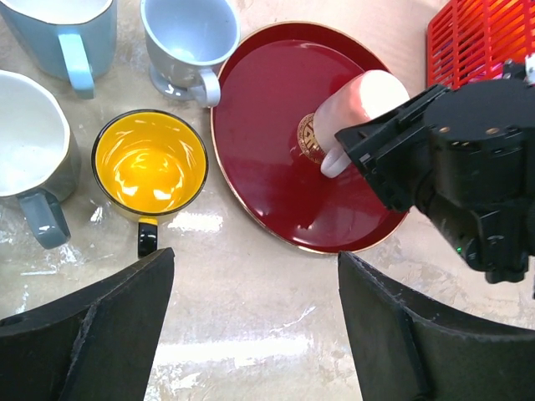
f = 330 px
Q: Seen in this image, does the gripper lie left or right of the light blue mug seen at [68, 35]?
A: Right.
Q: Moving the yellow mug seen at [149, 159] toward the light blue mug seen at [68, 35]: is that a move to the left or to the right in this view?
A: Left.
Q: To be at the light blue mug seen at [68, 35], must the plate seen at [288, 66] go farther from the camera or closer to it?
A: Closer.
